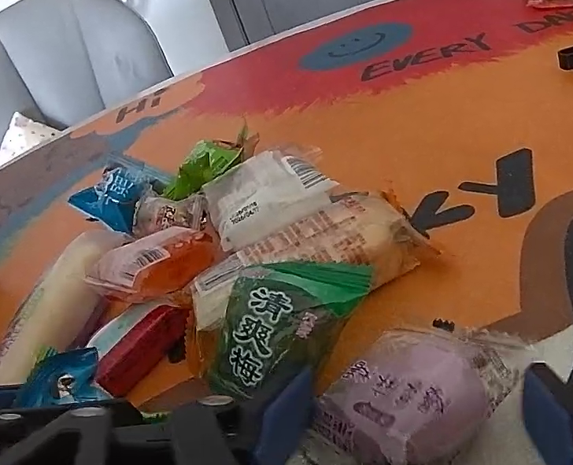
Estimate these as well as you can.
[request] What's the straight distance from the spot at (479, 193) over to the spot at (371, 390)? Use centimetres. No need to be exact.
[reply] 14 cm
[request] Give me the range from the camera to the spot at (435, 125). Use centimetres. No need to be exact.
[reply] 31 cm
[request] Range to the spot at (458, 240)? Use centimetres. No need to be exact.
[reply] 22 cm
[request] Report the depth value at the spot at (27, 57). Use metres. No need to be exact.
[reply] 0.97 m
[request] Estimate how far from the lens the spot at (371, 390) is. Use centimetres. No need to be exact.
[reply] 13 cm
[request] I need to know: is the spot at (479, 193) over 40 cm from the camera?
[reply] No
